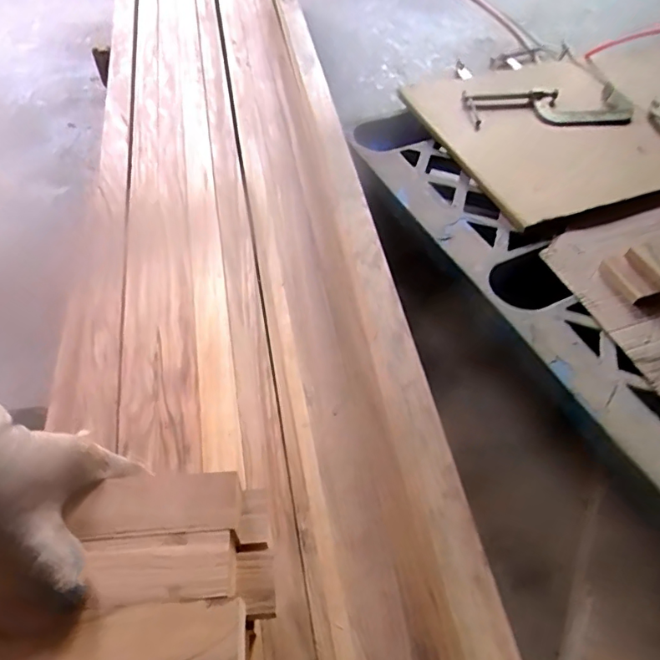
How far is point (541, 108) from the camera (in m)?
1.00
